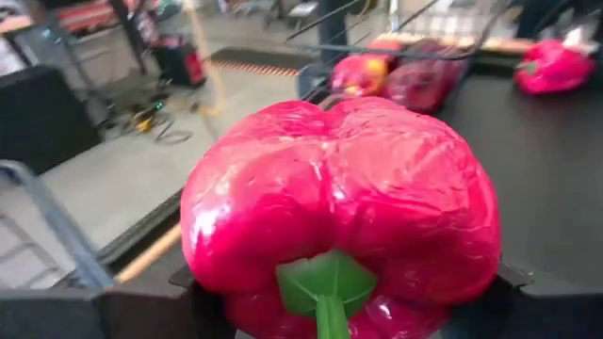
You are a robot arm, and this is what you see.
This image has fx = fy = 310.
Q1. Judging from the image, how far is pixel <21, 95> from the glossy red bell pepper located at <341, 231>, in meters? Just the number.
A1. 2.47

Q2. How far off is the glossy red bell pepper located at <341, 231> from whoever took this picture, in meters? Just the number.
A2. 0.06

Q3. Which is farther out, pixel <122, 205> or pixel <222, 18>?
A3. pixel <222, 18>

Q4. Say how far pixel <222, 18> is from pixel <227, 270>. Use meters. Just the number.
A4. 5.04

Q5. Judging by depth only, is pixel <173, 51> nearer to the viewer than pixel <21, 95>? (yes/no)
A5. No.

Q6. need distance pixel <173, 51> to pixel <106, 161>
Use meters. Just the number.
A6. 1.34

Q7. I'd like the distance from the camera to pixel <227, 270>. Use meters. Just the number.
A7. 0.06

